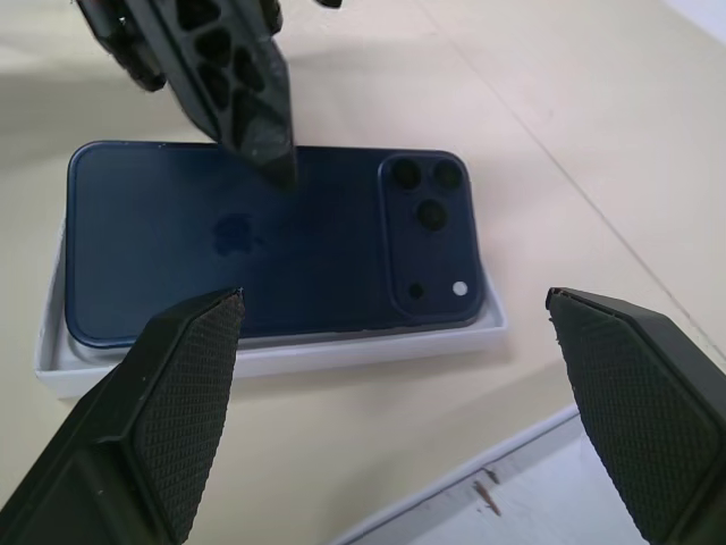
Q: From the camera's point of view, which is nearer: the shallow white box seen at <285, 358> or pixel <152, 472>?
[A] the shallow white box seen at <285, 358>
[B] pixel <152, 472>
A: [B] pixel <152, 472>
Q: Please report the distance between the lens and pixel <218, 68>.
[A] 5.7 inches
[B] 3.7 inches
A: [B] 3.7 inches
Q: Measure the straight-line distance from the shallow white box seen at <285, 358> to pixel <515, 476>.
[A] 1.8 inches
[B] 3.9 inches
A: [B] 3.9 inches
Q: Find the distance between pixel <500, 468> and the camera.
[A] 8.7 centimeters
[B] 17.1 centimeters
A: [B] 17.1 centimeters
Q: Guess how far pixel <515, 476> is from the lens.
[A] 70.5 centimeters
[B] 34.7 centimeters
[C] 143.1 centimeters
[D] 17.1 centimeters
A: [D] 17.1 centimeters
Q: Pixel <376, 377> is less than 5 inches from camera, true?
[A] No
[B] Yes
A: [A] No
